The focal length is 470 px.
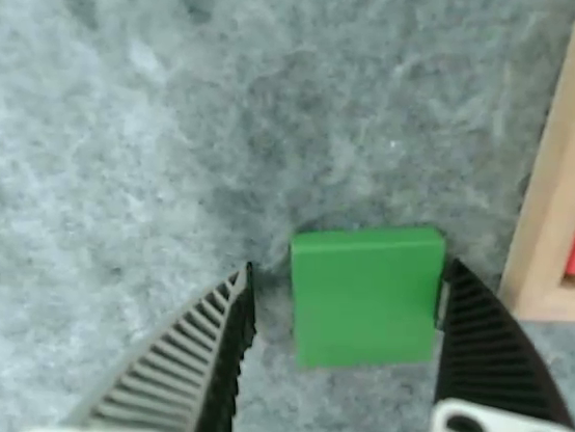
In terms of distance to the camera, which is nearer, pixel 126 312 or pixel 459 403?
pixel 459 403

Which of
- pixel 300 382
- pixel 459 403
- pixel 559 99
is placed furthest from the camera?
pixel 300 382

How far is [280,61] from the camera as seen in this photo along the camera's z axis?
0.10 m

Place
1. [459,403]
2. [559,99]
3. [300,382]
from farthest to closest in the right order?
[300,382], [559,99], [459,403]

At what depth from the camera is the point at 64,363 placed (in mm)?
145

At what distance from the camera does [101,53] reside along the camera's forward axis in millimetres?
102

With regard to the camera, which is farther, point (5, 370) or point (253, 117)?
point (5, 370)

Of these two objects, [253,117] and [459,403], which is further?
[253,117]

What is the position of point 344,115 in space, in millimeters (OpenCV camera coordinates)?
(13, -23, 107)

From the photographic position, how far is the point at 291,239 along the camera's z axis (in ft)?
0.39

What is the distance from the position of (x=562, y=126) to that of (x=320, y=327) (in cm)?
7.5

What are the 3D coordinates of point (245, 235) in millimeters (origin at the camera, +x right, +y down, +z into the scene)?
(-11, 5, 121)

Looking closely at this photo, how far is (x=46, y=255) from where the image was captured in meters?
0.13

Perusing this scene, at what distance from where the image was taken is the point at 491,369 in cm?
8.6

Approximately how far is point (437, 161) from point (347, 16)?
0.129ft

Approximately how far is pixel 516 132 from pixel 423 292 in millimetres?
44

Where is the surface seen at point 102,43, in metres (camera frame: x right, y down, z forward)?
(-0.039, -0.037, 0.101)

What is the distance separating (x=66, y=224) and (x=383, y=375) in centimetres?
9.8

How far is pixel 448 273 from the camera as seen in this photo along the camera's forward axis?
0.12 meters

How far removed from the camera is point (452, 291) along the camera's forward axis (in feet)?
0.35

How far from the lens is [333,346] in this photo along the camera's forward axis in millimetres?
128

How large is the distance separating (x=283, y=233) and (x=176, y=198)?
0.03m
